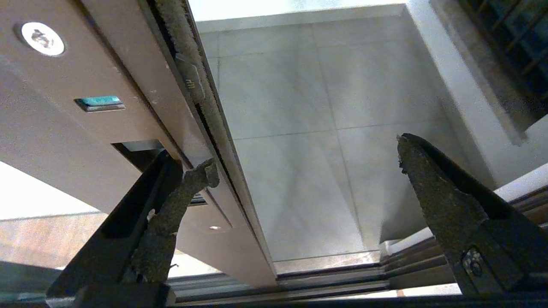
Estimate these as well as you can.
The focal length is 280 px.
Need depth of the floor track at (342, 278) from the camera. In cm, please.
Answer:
106 cm
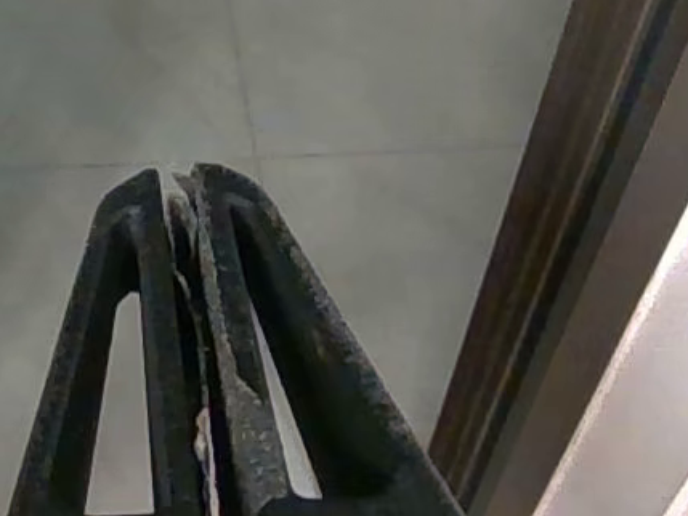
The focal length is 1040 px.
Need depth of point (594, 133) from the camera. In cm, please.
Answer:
46 cm
